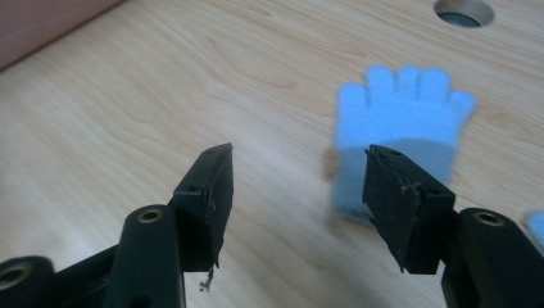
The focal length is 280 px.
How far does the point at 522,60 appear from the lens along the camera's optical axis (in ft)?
0.70

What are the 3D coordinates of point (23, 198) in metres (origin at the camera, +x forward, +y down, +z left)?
(0.178, 0.029, 0.159)

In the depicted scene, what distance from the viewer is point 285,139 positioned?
0.19 meters

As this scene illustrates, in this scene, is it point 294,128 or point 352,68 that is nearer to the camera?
point 294,128

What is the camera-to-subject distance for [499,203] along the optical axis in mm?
158

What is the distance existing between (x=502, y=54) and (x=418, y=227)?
0.745ft

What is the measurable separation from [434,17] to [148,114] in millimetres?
258

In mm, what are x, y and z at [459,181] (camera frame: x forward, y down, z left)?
(167, 17, -113)

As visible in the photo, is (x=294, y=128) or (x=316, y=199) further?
(x=294, y=128)

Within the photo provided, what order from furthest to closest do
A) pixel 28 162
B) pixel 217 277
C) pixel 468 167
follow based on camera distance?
pixel 28 162 → pixel 468 167 → pixel 217 277

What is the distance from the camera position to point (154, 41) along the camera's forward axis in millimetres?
252

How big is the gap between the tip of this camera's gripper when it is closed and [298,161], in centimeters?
6.9

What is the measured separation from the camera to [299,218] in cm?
16.1

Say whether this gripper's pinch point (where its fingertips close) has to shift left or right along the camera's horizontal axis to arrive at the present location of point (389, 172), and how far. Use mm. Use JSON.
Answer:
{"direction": "right", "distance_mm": 27}

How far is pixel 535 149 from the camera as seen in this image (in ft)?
0.57

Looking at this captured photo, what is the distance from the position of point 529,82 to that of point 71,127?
0.34 metres

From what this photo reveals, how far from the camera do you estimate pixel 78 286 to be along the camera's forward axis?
62 mm

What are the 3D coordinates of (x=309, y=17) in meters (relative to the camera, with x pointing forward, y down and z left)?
(0.257, -0.126, -0.035)

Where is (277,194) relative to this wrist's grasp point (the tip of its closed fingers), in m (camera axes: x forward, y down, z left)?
(0.057, 0.018, 0.005)

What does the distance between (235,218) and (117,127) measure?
11.5 cm

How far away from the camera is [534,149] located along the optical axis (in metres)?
0.17

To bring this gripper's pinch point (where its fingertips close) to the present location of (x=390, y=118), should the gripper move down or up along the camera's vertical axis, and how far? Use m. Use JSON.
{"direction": "up", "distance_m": 0.029}

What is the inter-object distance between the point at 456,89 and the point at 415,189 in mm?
173

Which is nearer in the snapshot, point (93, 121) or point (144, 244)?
point (144, 244)

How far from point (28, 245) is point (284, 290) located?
151 mm

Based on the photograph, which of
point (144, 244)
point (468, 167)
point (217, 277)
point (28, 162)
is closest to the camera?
point (144, 244)

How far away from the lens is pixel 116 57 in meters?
0.24
